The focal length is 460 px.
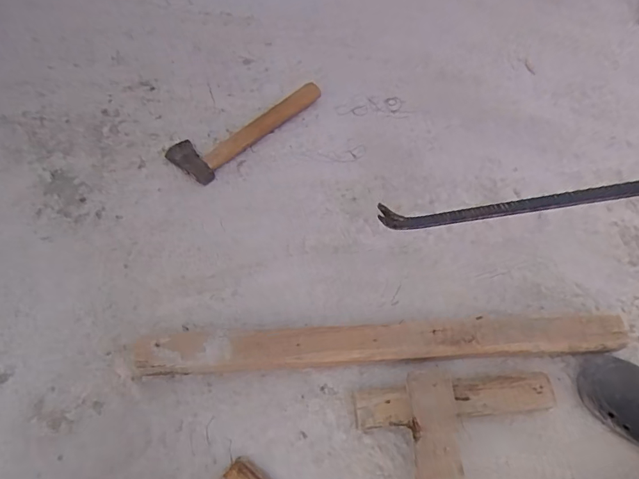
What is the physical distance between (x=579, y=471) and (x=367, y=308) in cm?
38.8

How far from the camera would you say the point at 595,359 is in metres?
0.749

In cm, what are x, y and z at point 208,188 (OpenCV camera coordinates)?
(-21.4, -9.8, 89.5)

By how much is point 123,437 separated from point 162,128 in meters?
0.592

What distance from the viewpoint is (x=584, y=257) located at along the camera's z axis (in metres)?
0.840

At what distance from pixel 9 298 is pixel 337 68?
2.601 ft

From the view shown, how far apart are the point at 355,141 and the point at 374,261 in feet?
0.909

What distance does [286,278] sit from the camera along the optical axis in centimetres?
80.2

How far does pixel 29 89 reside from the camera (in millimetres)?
1005

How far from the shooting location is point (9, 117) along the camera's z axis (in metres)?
0.957

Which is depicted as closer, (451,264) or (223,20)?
(451,264)

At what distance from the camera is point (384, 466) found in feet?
2.209

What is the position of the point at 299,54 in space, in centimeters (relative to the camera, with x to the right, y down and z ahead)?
(-4.7, -42.8, 107.1)

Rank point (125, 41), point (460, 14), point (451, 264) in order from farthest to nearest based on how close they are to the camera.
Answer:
point (460, 14)
point (125, 41)
point (451, 264)

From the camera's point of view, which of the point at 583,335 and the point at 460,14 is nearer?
the point at 583,335

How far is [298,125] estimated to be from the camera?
0.971m

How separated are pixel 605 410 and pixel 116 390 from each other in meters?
0.742

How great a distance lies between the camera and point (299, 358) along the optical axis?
0.712 metres

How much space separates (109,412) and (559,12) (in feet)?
4.313

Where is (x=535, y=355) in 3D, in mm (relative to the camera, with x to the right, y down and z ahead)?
(354, 189, 760)

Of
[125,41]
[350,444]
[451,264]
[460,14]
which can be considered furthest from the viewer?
[460,14]

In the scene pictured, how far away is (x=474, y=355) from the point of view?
74.0cm

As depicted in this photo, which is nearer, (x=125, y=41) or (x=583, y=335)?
(x=583, y=335)
